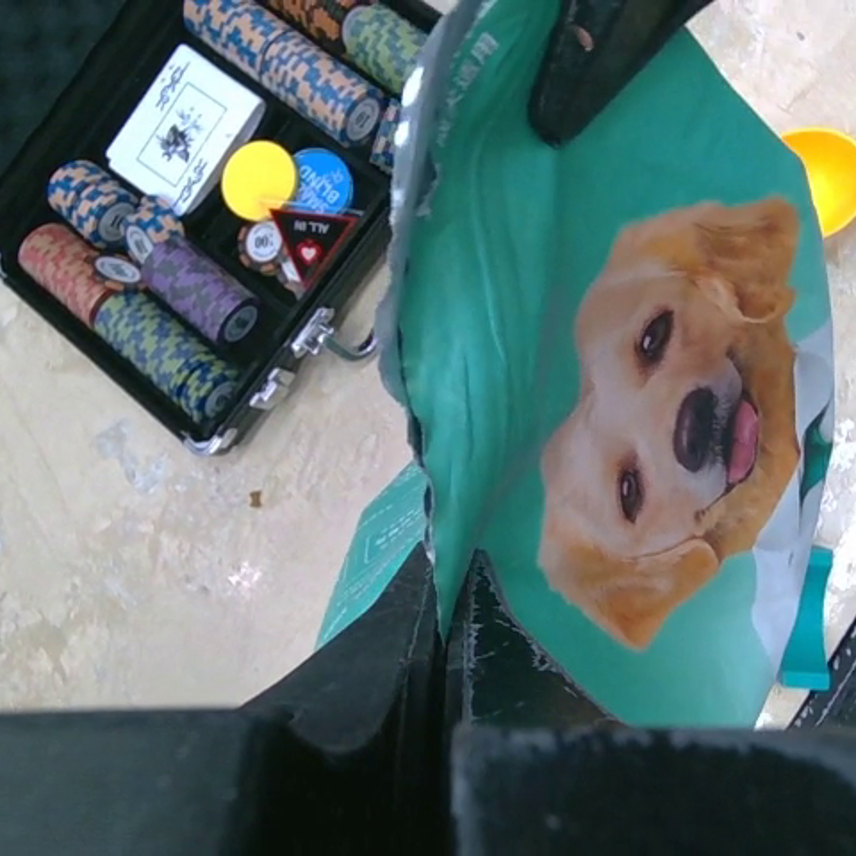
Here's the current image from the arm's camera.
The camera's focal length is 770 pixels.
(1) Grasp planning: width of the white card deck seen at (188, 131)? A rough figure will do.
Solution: 0.09 metres
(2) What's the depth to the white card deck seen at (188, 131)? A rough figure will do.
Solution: 0.49 metres
